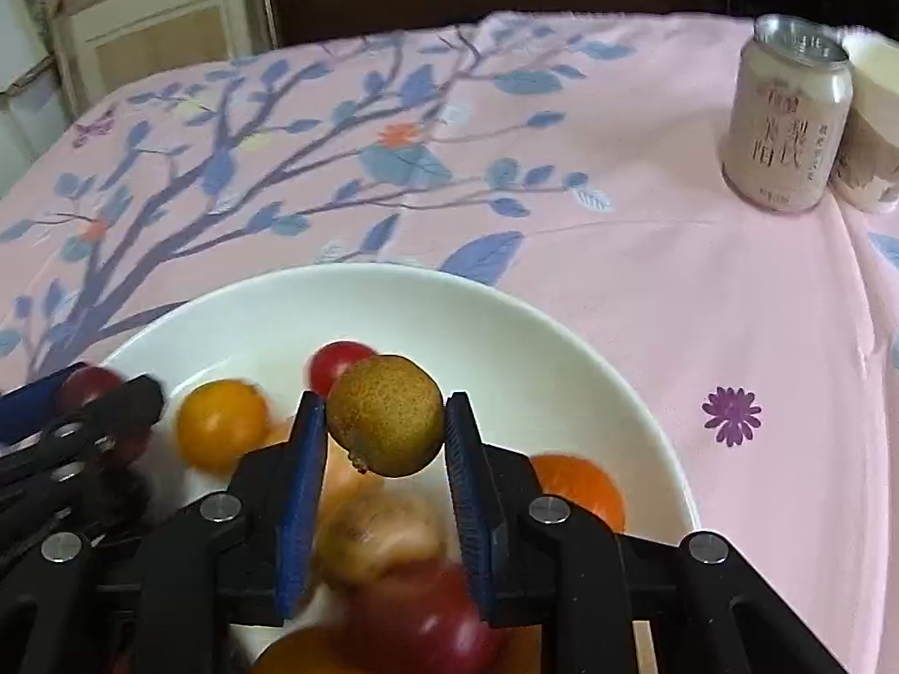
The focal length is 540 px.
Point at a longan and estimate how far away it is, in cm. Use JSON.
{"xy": [384, 415], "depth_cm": 11.1}
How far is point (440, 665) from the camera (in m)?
0.103
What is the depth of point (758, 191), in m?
0.230
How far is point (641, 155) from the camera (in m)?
0.278
